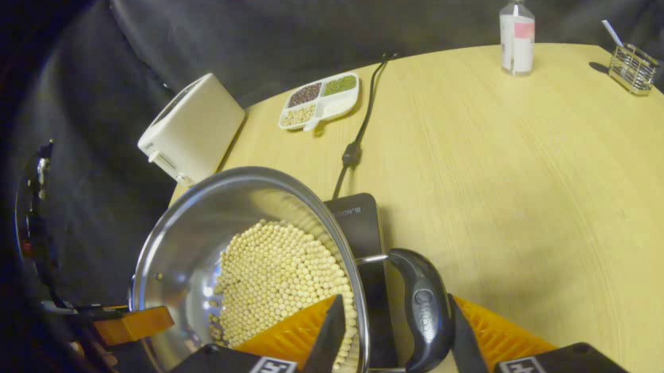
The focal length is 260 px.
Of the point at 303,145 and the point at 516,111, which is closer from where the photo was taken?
the point at 516,111

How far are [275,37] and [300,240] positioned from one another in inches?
20.28

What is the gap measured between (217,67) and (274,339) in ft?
2.198

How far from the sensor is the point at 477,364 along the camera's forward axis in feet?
0.213

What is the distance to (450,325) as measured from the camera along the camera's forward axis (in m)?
0.100

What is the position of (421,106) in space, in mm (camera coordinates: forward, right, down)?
(371, 135, -147)

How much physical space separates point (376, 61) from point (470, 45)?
23.2cm

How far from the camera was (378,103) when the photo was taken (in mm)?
417

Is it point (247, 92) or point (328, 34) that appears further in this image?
point (247, 92)

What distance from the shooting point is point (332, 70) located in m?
0.562

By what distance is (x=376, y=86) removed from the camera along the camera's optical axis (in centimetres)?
45.5

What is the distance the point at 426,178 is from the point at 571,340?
267 mm

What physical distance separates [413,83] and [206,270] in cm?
46.4

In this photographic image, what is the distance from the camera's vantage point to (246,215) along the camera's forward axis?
242 mm

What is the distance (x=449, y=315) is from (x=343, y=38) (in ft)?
1.934

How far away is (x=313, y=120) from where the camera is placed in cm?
41.5

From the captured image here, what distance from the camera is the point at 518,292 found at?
16.9 centimetres

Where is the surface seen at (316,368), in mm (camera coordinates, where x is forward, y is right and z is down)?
(79, -13, 82)

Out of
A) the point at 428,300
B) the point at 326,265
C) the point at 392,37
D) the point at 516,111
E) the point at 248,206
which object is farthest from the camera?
the point at 392,37

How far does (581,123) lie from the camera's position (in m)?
0.226

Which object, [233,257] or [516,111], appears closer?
[233,257]

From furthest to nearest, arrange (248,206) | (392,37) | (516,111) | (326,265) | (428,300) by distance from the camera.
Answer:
(392,37) → (516,111) → (248,206) → (326,265) → (428,300)

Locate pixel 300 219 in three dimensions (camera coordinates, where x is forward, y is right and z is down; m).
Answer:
(0.210, -0.026, 0.030)
